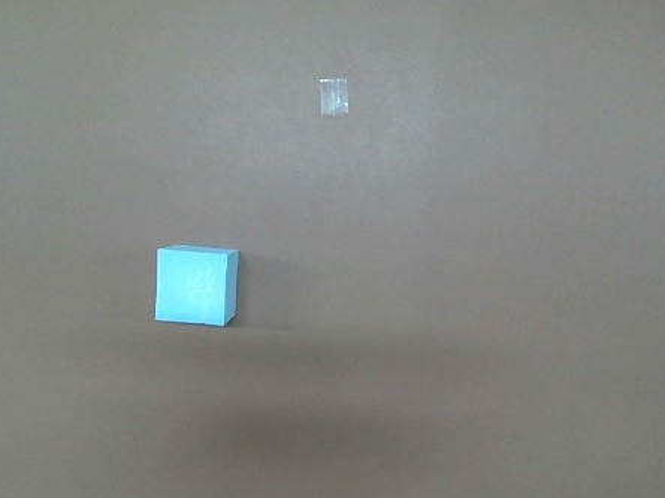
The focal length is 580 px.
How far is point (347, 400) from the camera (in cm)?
55.1
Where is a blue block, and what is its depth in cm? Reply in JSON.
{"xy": [195, 275], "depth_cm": 48.4}
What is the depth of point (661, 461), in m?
0.55
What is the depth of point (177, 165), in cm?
51.6
